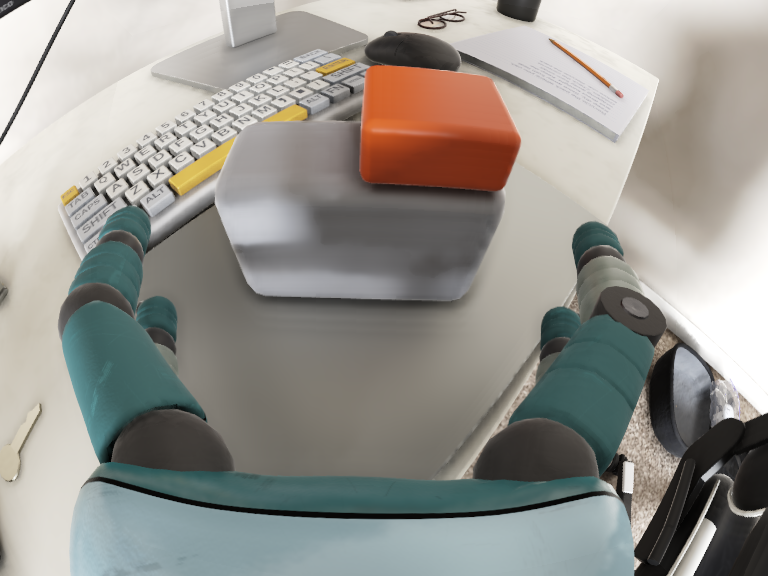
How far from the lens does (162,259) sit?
0.618 ft

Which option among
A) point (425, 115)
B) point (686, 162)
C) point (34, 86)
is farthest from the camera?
point (686, 162)

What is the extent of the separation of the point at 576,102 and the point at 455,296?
1.036 feet

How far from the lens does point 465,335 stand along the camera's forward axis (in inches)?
6.94

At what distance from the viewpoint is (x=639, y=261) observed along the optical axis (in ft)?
3.376

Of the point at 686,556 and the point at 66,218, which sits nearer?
the point at 66,218

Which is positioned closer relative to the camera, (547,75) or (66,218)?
(66,218)

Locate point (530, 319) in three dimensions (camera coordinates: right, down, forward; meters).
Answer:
(0.076, 0.016, 0.183)

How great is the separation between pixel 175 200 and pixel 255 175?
13.0cm

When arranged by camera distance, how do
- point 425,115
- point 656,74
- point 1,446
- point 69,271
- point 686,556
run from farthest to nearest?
1. point 656,74
2. point 686,556
3. point 69,271
4. point 1,446
5. point 425,115

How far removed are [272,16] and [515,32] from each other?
1.162 feet

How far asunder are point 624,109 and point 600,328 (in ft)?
1.443

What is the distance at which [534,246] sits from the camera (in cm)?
21.0

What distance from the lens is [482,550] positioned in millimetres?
28

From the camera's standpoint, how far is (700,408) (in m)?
0.891

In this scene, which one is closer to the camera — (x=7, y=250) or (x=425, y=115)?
(x=425, y=115)

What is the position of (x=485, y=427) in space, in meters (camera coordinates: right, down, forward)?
(0.049, 0.067, 0.167)

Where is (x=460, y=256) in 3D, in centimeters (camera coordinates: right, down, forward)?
(3.1, -1.3, 14.7)

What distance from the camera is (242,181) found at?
0.120 meters

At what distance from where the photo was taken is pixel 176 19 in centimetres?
40.9

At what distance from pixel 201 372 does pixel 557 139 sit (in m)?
0.340

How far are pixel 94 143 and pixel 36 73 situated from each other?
107mm

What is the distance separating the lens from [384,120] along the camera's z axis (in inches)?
3.93
